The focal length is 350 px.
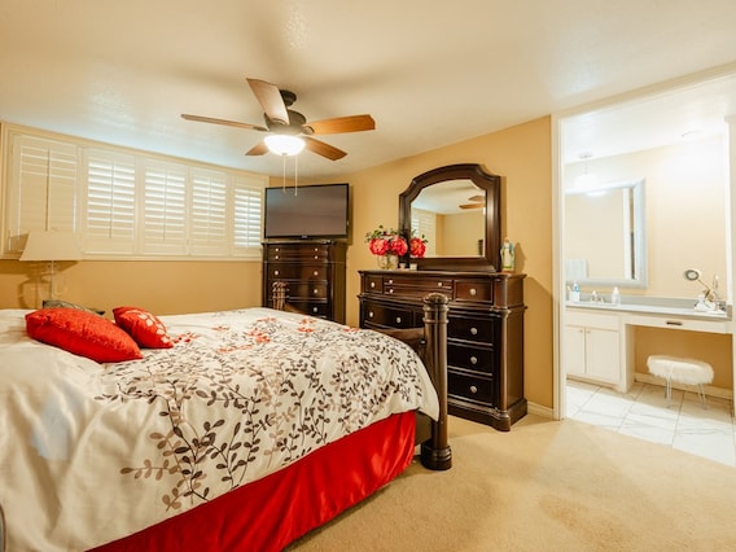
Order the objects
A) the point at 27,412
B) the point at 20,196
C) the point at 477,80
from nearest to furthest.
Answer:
the point at 27,412, the point at 477,80, the point at 20,196

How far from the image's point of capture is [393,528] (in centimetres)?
164

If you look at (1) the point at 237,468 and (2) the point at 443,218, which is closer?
(1) the point at 237,468

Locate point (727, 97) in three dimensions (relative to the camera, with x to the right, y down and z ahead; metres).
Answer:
(2.67, -1.32, 2.63)

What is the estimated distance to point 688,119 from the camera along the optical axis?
304 centimetres

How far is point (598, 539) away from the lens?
1595 millimetres

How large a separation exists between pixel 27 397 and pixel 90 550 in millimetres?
483

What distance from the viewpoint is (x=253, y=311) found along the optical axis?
289 centimetres

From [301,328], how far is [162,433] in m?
1.19

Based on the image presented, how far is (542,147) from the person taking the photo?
2973mm

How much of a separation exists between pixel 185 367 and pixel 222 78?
1.96m

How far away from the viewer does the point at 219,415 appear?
122 cm

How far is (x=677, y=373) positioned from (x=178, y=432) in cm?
388

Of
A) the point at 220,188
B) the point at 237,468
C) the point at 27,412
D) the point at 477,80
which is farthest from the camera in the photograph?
the point at 220,188

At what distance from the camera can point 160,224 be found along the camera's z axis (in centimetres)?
393

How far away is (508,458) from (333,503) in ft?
4.19

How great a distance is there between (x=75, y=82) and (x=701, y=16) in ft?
12.4

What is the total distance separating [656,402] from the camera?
3.30m

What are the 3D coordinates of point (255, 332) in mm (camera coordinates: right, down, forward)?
(-704, 353, 2169)

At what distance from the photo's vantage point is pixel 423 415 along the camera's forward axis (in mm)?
2068

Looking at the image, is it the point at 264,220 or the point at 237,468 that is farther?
the point at 264,220

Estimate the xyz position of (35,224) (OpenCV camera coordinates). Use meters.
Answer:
(-3.12, -0.48, 3.21)

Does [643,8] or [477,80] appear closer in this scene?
[643,8]
